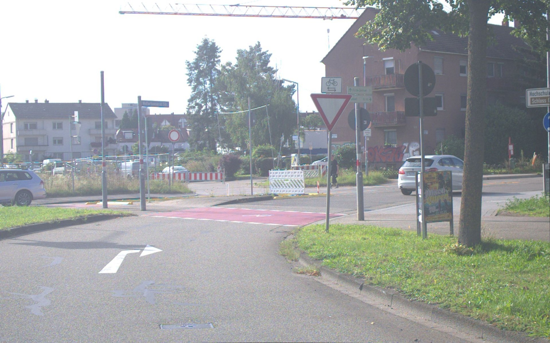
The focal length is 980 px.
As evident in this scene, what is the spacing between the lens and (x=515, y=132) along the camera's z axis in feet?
241

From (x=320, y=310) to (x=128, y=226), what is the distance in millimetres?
13675

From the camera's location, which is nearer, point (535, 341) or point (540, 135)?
point (535, 341)

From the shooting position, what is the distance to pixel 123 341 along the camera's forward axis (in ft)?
27.6

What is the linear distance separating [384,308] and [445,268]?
268 centimetres

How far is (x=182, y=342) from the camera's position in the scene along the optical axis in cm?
846

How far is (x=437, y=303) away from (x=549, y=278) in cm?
256

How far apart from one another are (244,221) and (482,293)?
49.7 feet

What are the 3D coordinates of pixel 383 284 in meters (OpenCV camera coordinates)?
(1.23, 1.30, 10.96)

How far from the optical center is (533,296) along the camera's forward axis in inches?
390

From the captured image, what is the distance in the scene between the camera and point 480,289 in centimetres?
1065

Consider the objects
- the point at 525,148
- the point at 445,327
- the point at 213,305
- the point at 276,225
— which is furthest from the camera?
the point at 525,148

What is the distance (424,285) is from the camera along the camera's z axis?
430 inches

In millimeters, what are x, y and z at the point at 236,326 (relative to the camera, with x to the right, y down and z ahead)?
(-346, 1493, 9261)

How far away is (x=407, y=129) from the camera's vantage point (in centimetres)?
7542

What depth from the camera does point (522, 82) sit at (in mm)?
78495

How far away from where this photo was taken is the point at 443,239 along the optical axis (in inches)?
678

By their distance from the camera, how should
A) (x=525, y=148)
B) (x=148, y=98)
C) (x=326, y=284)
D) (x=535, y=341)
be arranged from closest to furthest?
(x=535, y=341), (x=326, y=284), (x=148, y=98), (x=525, y=148)

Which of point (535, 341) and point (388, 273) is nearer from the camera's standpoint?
point (535, 341)

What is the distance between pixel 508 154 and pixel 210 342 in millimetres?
67357

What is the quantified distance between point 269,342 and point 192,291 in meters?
3.54

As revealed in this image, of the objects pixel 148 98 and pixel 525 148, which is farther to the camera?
pixel 525 148

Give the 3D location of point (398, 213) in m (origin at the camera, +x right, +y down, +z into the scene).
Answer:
(3.43, 1.25, 26.84)
